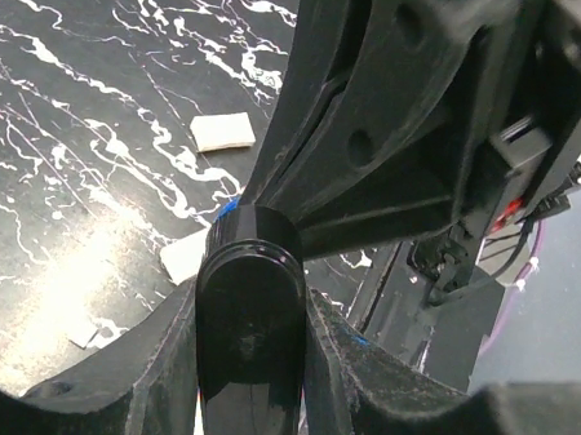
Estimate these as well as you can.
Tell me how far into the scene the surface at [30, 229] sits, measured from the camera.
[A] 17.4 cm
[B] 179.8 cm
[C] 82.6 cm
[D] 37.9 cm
[D] 37.9 cm
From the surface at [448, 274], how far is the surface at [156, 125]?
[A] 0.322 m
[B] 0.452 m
[A] 0.322 m
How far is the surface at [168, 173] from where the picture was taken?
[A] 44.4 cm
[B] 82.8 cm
[A] 44.4 cm
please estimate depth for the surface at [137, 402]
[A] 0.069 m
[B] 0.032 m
[A] 0.069 m
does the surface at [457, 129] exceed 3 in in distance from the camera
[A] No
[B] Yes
[B] Yes
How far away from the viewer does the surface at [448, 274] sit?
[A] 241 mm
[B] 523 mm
[B] 523 mm
